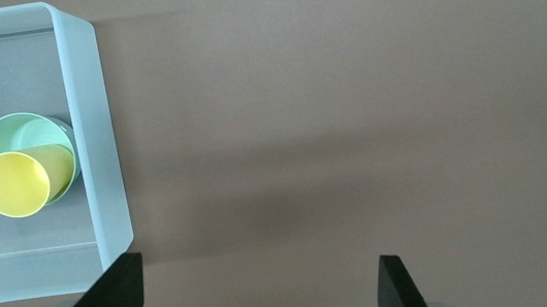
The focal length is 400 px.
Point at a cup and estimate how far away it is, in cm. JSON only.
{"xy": [15, 183], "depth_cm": 44.8}
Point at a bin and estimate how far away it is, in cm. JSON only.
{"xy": [84, 126], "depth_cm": 44.1}
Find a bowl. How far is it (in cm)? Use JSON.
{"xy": [20, 134], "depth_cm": 53.0}
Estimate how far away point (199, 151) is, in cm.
53.3
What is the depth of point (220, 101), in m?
0.53
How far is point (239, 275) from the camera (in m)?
0.56
